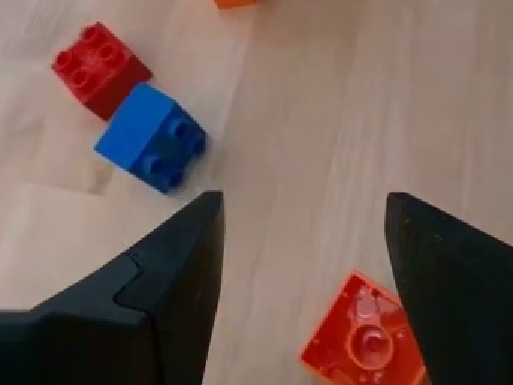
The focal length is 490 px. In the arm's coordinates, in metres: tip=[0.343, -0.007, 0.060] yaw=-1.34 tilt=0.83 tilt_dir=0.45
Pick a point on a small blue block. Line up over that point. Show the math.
Small blue block: pixel (151, 141)
Going straight down, the gripper lands at: (336, 275)
Offset right in the image ≈ -0.060 m
Offset up in the image ≈ 0.046 m
Image right, in the arm's axes = (cos(yaw), sin(yaw)) = (cos(-1.34), sin(-1.34)) = (0.229, -0.973)
Image up, in the arm's axes = (-sin(yaw), cos(yaw)) = (0.973, 0.229)
Move = offset right × image right + offset up × image up = -0.060 × (0.229, -0.973) + 0.046 × (0.973, 0.229) = (0.031, 0.069) m
Goal = tip + move = (0.343, -0.007) + (0.031, 0.069) = (0.374, 0.062) m
Length of the move = √(0.031² + 0.069²) = 0.076 m
Lined up before the move (within 0.02 m)? 0.076 ≥ 0.02, so no
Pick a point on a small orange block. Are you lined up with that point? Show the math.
Small orange block: pixel (361, 354)
Going straight down, the gripper lands at: (336, 275)
Offset right in the image ≈ 0.007 m
Offset up in the image ≈ -0.025 m
Image right, in the arm's axes = (cos(yaw), sin(yaw)) = (cos(-1.34), sin(-1.34)) = (0.229, -0.973)
Image up, in the arm's axes = (-sin(yaw), cos(yaw)) = (0.973, 0.229)
Move = offset right × image right + offset up × image up = 0.007 × (0.229, -0.973) + (-0.025) × (0.973, 0.229) = (-0.023, -0.013) m
Goal = tip + move = (0.343, -0.007) + (-0.023, -0.013) = (0.320, -0.020) m
Length of the move = √((-0.023)² + (-0.013)²) = 0.026 m
Lined up (within 0.02 m)? 0.026 ≥ 0.02, so no
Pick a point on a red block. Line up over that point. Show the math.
Red block: pixel (97, 66)
Going straight down, the gripper lands at: (336, 275)
Offset right in the image ≈ -0.097 m
Offset up in the image ≈ 0.092 m
Image right, in the arm's axes = (cos(yaw), sin(yaw)) = (cos(-1.34), sin(-1.34)) = (0.229, -0.973)
Image up, in the arm's axes = (-sin(yaw), cos(yaw)) = (0.973, 0.229)
Move = offset right × image right + offset up × image up = -0.097 × (0.229, -0.973) + 0.092 × (0.973, 0.229) = (0.067, 0.115) m
Goal = tip + move = (0.343, -0.007) + (0.067, 0.115) = (0.410, 0.108) m
Length of the move = √(0.067² + 0.115²) = 0.133 m
Lined up before the move (within 0.02 m)? 0.133 ≥ 0.02, so no
